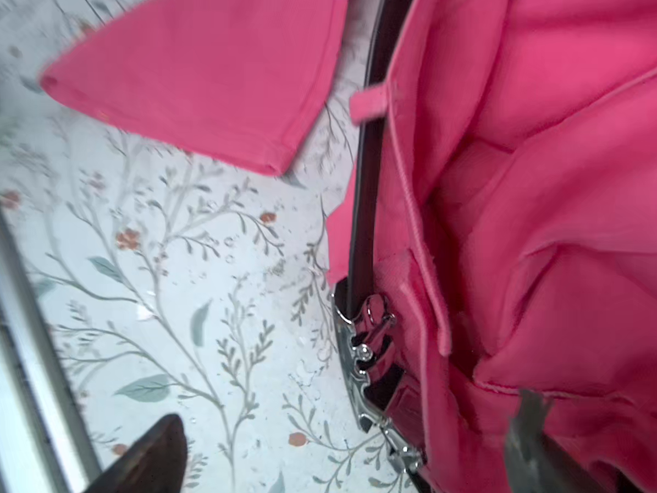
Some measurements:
Input: Which side of the pink cloth at pixel 628,250 would you tap to send it toward the middle of the picture, left or right?
Output: right
Input: Would shoving the pink cloth at pixel 628,250 rightward bring it closer to the middle of the picture?
Output: no
